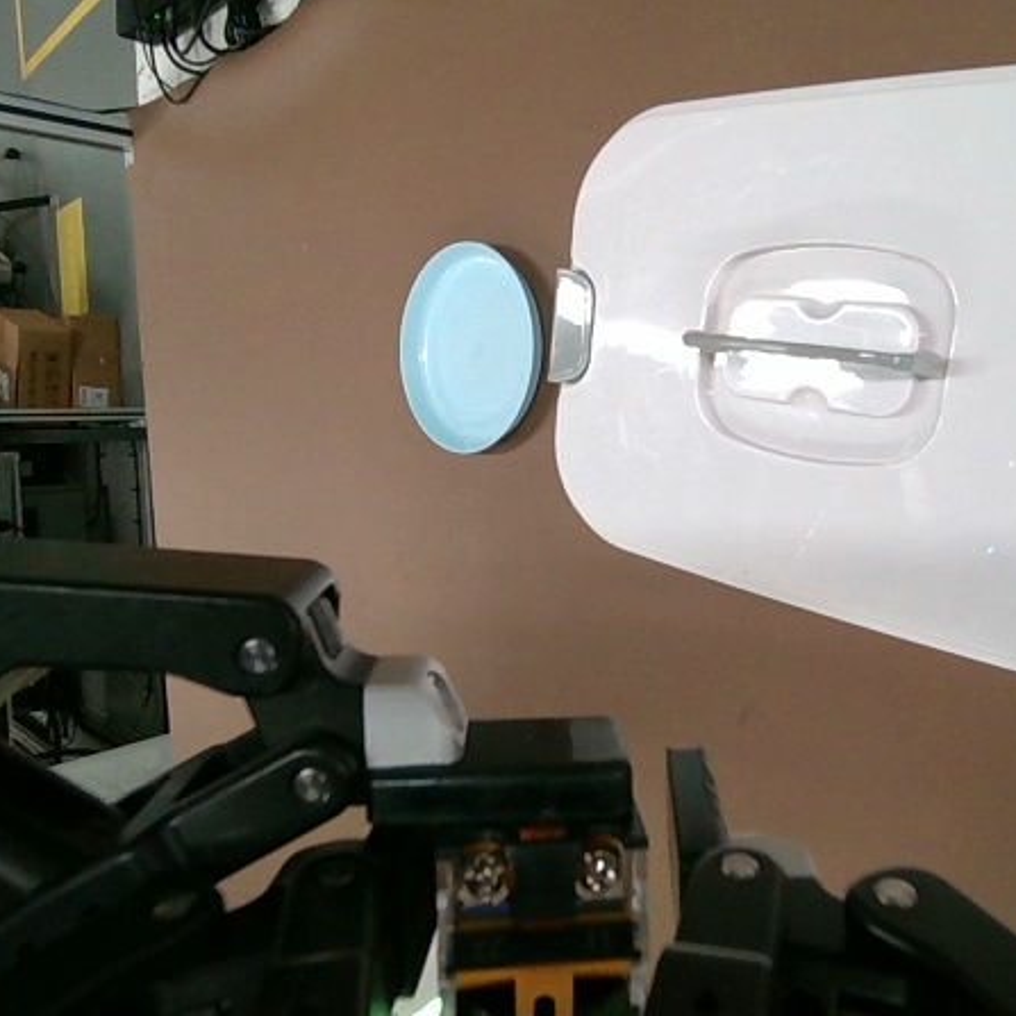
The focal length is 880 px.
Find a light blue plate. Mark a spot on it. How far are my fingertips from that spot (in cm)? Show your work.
Where the fingertips would meet: pixel (556, 794), depth ≈ 16.4 cm
Light blue plate: pixel (469, 321), depth ≈ 75.6 cm
Forward = object depth - fingertip depth = 75.6 - 16.4 = 59.2 cm
Right of the fingertips ≈ -11.4 cm
Down from the fingertips ≈ -19.1 cm
Distance = √(forward² + right² + down²) = √(59.2² + (-11.4)² + (-19.1)²) = 63.2 cm
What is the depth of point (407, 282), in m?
0.835
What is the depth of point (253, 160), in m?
1.011
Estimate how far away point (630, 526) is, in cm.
47.7
